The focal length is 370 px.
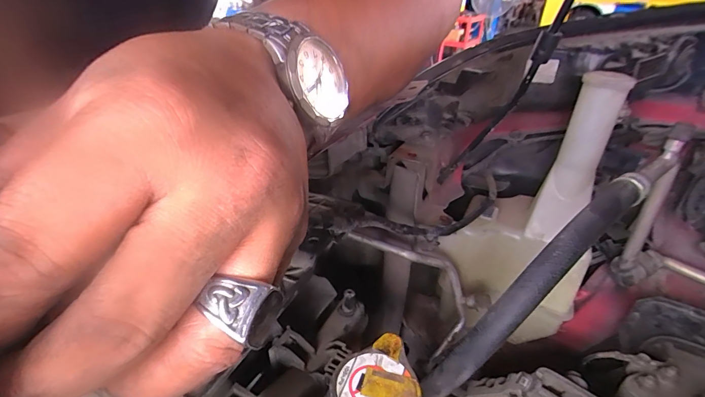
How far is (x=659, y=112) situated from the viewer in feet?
1.624

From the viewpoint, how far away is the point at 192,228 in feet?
0.288

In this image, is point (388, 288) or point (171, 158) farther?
point (388, 288)

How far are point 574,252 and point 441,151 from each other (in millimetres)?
215

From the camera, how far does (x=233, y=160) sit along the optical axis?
0.303 feet

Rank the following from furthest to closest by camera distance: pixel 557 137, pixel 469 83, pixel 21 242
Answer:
pixel 557 137 → pixel 469 83 → pixel 21 242

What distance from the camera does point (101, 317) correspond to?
8.0 centimetres

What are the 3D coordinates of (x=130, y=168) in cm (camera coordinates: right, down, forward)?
(-5.0, -0.7, 8.2)

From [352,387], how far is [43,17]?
0.206 meters

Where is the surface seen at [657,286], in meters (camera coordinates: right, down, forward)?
(0.394, 0.113, 0.477)

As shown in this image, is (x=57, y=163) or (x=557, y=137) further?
(x=557, y=137)

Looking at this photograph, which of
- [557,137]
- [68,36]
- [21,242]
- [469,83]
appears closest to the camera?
[21,242]

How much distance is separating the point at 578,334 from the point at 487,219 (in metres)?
0.226

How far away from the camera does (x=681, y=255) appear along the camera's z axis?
0.513 meters

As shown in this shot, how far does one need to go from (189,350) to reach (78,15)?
0.512ft

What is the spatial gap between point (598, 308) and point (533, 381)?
27.0 centimetres

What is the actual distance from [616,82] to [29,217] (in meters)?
0.436

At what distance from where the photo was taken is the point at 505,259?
0.425 metres

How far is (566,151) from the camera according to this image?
382 millimetres

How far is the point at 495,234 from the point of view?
0.420 m

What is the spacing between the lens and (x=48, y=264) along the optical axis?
0.266ft

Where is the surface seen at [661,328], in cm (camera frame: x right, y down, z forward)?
(32.2, 13.5, 38.4)
